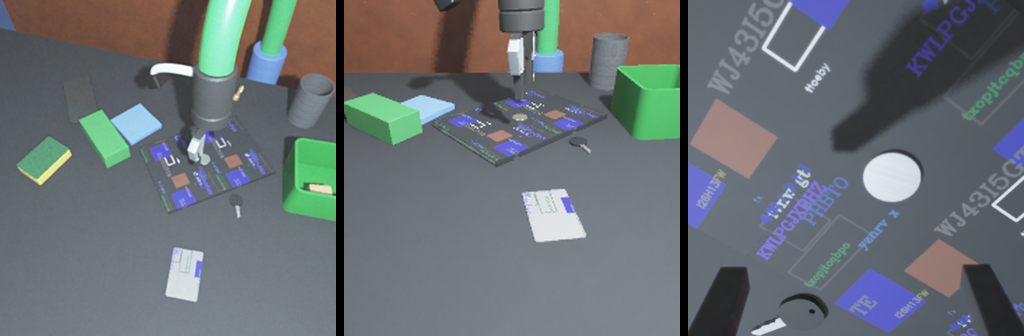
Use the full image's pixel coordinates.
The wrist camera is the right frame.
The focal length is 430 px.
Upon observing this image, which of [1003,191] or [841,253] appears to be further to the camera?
[841,253]

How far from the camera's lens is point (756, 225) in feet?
0.700

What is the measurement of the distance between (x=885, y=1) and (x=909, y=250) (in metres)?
0.119

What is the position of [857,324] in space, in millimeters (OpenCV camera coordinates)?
(1, 95, 260)

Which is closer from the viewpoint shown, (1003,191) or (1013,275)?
(1003,191)

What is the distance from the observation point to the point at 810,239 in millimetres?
216

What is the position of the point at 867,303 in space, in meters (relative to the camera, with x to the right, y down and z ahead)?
(0.006, 0.075, 0.237)

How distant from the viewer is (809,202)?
0.205m

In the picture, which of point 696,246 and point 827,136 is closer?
point 827,136

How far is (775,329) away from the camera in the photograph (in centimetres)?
26.1

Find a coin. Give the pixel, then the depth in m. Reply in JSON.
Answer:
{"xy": [891, 176], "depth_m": 0.193}

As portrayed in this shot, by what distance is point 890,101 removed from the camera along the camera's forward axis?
17.7cm

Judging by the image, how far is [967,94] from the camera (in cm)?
17.4

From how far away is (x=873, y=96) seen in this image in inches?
6.95

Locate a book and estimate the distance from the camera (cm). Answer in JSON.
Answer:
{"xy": [836, 96], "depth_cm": 17.7}

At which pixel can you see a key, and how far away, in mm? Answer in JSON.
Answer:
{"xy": [795, 315], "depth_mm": 253}

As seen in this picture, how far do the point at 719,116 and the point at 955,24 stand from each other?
10.4 cm

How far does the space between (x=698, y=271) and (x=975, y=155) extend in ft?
0.548

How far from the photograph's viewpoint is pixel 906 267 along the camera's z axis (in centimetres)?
22.3

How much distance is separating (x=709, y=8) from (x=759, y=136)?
5.5 centimetres
